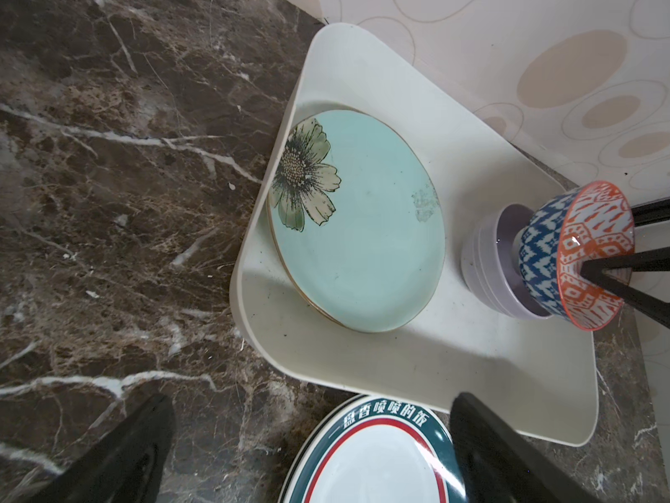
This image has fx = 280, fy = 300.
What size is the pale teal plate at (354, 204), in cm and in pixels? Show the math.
Physical size ≈ 19.4 cm
Edge pixels: (320, 113), (393, 329)
Size in the image = √((393 − 320)² + (329 − 113)²) = 228 px
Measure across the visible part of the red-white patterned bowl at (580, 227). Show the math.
Physical size ≈ 11.4 cm
Edge pixels: (563, 316), (590, 184)
Size in the image = √((590 − 563)² + (316 − 184)²) = 135 px
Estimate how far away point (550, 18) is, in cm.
31.4
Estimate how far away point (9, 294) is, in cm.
16.7
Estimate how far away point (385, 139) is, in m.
0.295
